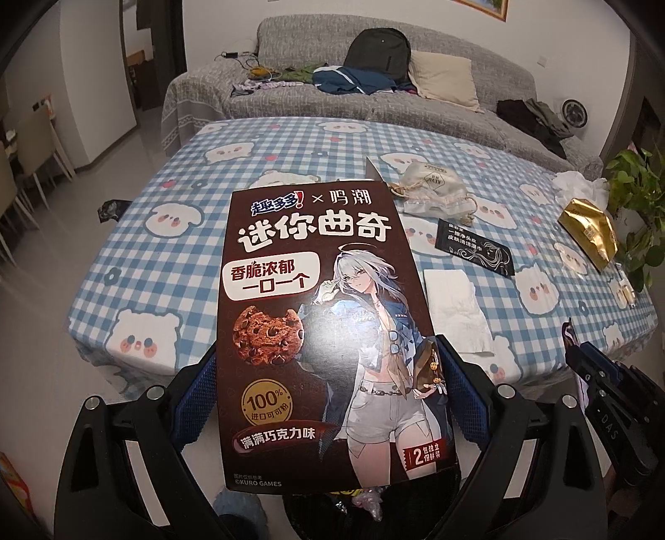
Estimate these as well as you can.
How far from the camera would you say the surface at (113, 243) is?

0.272 meters

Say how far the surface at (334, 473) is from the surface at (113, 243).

0.396 meters

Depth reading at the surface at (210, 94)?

0.805 meters

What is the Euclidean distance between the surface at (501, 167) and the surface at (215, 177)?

0.626 meters

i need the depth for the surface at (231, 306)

0.101 meters

